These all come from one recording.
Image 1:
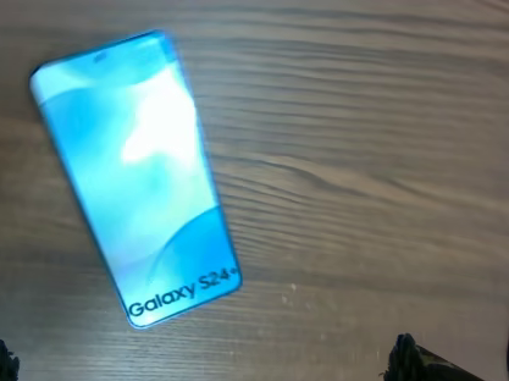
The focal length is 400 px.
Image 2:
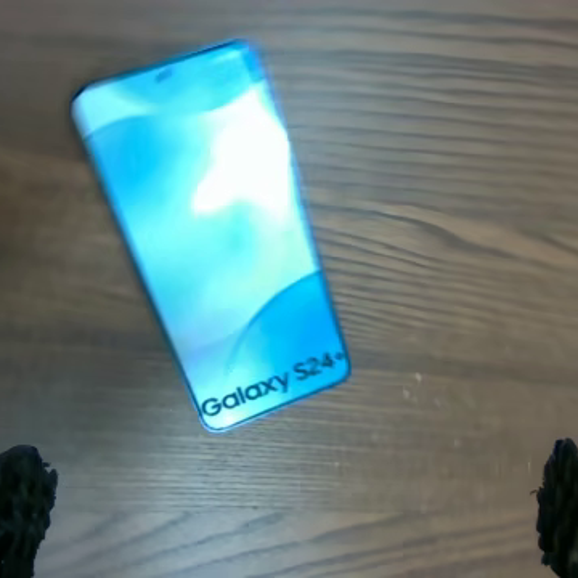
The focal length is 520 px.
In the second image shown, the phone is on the left.
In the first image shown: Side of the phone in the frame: left.
